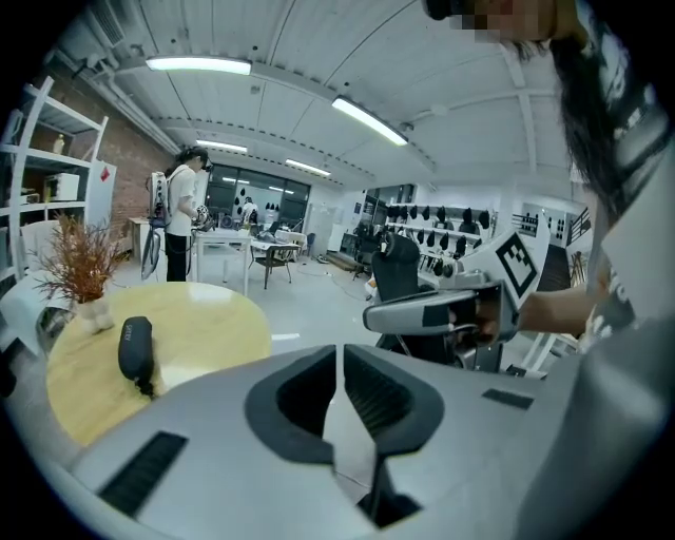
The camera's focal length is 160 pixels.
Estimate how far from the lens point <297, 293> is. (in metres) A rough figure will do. 2.32 metres.
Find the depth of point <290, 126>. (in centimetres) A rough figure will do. 233 centimetres.
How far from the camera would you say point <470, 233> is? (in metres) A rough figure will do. 1.88 metres.
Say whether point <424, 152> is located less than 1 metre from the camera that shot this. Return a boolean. False
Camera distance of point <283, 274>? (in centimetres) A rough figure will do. 292 centimetres.
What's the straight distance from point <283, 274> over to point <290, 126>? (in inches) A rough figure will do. 113 inches.
